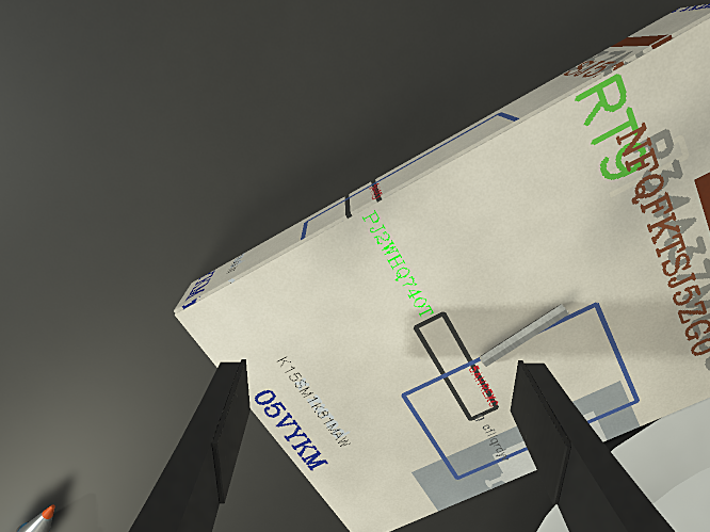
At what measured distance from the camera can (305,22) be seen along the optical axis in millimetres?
149

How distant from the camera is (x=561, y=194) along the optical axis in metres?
0.15

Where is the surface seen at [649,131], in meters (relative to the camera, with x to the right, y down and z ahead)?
(0.085, -0.039, 0.143)

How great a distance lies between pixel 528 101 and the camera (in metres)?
0.15

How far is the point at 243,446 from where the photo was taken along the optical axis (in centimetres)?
21.3

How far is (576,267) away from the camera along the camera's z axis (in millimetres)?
159

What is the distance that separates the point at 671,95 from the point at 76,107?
17.9 cm

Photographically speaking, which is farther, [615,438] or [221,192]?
[615,438]

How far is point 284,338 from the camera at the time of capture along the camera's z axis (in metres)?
0.17

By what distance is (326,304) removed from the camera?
0.529 feet

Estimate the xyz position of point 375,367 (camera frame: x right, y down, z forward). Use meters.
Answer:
(0.007, 0.035, 0.171)

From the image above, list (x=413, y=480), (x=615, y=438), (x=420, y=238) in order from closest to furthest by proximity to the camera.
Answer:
1. (x=420, y=238)
2. (x=413, y=480)
3. (x=615, y=438)

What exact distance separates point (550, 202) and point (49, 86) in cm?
16.0

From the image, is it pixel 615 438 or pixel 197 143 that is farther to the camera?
pixel 615 438

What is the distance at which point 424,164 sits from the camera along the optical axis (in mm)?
152

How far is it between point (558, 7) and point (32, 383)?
233 millimetres
